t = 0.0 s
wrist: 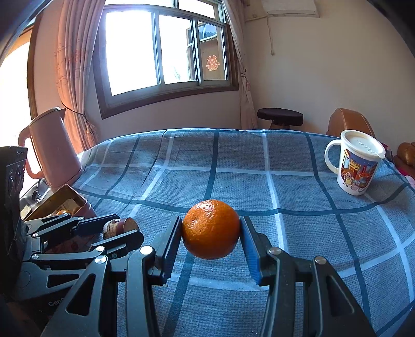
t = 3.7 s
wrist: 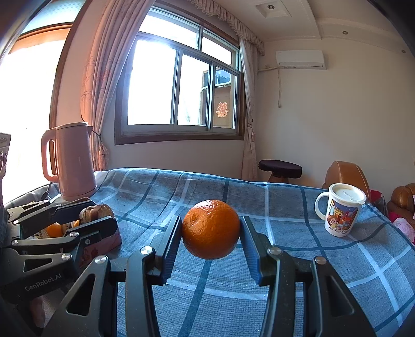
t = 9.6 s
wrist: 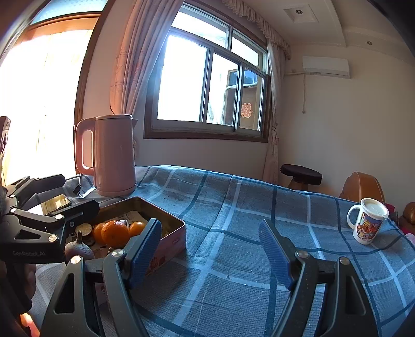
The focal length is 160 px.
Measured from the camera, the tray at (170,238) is 0.218 m away.
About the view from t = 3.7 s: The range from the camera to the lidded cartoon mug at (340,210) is 0.239 m.
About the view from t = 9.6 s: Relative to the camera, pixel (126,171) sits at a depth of 0.419 m.
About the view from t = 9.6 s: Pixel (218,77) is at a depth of 1.517 m.
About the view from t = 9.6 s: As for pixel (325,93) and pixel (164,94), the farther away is pixel (325,93).
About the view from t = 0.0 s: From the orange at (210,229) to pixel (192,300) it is 0.087 m.
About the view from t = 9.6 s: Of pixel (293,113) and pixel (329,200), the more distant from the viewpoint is pixel (293,113).
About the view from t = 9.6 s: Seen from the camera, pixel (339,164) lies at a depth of 1.729 m.
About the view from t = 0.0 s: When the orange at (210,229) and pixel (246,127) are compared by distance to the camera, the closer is the orange at (210,229).
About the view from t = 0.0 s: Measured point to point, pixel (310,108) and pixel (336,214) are 2.218 m apart.
